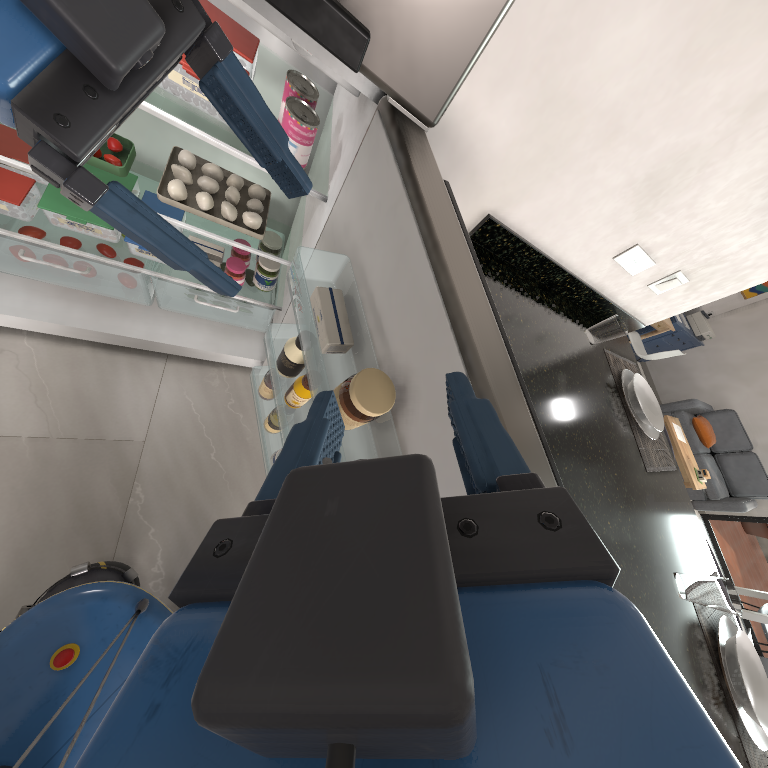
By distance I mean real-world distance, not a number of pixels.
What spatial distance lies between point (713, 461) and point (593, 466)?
4.785 m

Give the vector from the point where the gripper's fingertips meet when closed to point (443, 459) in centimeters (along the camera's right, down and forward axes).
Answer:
(6.9, 8.4, 17.8)

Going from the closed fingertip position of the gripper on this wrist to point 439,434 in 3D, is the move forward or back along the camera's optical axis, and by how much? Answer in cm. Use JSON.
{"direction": "forward", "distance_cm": 17.9}

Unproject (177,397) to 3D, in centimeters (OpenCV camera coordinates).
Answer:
(-86.4, 5.7, 112.7)

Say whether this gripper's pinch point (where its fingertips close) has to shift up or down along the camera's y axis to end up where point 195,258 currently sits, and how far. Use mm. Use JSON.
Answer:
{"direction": "up", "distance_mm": 87}

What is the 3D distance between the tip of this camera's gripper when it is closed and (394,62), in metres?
0.412

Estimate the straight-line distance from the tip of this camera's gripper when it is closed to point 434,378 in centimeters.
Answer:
18.7

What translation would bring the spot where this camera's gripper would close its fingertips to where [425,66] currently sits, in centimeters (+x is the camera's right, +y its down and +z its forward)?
(4.4, -38.2, 15.7)

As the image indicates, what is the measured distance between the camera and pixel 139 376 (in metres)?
1.082

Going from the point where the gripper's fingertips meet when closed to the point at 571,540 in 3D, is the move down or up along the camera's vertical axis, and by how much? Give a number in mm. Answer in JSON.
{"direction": "down", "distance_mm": 22}

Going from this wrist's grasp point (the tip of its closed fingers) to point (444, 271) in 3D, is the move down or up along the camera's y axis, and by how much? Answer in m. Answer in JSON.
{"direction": "up", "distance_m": 0.143}

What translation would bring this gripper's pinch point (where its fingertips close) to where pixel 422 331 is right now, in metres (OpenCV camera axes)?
(0.044, -0.078, 0.186)

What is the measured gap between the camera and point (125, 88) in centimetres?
12.1

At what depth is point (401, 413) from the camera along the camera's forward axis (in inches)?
15.61

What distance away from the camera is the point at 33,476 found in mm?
864

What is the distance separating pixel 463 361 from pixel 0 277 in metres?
1.483

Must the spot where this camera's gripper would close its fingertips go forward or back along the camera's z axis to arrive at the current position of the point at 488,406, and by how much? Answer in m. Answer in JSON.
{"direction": "back", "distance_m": 0.044}

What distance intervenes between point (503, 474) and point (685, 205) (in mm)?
1424

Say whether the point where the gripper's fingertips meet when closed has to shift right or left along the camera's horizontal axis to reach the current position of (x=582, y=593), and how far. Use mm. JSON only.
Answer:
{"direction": "right", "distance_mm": 30}

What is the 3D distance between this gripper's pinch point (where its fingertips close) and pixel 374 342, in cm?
29.0
